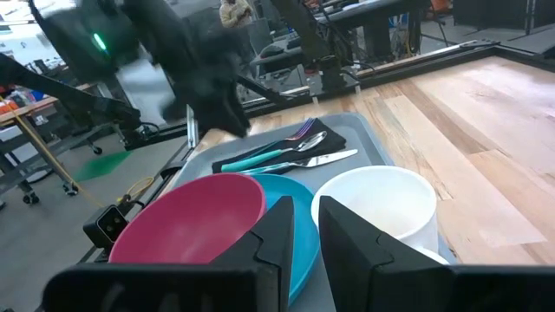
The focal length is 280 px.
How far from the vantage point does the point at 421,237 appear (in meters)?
0.173

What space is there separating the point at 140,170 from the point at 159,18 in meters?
2.861

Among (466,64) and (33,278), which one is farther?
(33,278)

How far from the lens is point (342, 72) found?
2.354 ft

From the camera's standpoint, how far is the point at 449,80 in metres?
0.601

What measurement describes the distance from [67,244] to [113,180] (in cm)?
92.0

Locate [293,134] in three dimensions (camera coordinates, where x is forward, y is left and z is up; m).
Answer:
(0.560, -0.030, 0.044)

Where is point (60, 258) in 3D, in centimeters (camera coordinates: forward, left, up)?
(187.1, 146.8, -68.4)

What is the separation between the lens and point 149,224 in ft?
0.976

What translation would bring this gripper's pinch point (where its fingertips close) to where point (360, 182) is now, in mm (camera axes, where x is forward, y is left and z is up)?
(131, -60, -3)

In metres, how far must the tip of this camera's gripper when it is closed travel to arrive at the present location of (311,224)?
0.218

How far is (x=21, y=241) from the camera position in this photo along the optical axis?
2241mm

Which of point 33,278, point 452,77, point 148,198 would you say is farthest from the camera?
point 33,278

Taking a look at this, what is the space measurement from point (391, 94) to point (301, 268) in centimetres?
49.2

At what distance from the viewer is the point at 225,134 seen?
71.8cm

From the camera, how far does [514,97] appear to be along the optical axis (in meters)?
0.461

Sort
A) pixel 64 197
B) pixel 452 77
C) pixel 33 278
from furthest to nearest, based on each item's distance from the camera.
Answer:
pixel 64 197
pixel 33 278
pixel 452 77

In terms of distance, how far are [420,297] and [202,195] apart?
30.9cm

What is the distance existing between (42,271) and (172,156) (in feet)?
6.013

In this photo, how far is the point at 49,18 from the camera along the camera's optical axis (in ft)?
0.825

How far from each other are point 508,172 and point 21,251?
2.919 meters

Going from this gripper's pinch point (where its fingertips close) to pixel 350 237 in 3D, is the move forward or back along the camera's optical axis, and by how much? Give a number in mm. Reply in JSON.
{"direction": "back", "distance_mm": 38}

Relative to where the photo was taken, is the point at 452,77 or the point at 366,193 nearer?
the point at 366,193

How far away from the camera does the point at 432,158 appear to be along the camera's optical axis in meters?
0.384

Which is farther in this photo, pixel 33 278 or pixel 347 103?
pixel 33 278

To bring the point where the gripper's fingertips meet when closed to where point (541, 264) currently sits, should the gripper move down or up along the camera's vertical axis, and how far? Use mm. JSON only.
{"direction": "down", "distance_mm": 69}

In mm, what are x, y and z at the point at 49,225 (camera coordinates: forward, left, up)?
(2346, 1928, -580)
